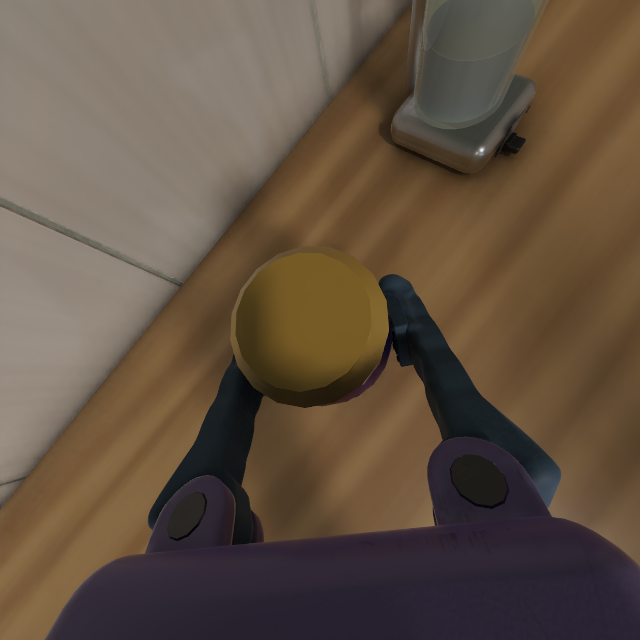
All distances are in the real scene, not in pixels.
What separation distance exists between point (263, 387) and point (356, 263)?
0.159 ft

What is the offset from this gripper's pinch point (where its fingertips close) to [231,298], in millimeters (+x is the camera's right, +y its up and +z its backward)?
(-91, 20, -107)

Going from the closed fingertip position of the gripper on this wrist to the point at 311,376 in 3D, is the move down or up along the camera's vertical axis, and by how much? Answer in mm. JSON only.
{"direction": "down", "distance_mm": 18}

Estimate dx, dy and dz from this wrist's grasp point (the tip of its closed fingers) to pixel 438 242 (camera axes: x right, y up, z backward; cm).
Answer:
(9.5, 6.4, -7.3)

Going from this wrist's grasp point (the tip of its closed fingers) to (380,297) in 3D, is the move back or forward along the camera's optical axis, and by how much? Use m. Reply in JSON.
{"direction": "back", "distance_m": 0.060}

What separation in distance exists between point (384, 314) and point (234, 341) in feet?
0.16

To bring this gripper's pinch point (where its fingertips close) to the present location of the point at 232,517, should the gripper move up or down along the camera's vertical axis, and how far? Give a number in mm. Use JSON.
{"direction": "down", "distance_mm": 49}

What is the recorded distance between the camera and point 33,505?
24.3 centimetres

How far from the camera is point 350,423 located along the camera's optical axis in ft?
0.64

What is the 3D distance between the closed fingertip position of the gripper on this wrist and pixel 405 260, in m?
0.11

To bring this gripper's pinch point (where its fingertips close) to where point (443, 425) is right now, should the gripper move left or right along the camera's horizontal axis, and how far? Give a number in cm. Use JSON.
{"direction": "right", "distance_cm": 2.8}

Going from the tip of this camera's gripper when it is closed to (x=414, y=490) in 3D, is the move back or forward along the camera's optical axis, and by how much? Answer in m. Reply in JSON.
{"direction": "forward", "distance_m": 0.041}

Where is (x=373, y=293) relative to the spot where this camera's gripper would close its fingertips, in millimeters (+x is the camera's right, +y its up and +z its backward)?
(12, 7, 61)

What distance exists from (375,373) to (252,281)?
0.181 ft

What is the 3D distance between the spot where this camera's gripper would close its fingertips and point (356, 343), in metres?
0.07

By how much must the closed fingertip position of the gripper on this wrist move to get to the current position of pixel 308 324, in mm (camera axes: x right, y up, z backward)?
(-8, -3, 61)

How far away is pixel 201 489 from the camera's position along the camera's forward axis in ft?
0.20

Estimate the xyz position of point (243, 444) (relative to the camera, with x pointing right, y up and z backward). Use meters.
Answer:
(-0.027, -0.044, -0.087)

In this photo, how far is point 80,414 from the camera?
0.25m

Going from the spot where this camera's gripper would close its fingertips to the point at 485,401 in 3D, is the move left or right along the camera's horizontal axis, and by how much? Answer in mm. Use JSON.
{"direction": "right", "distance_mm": 37}
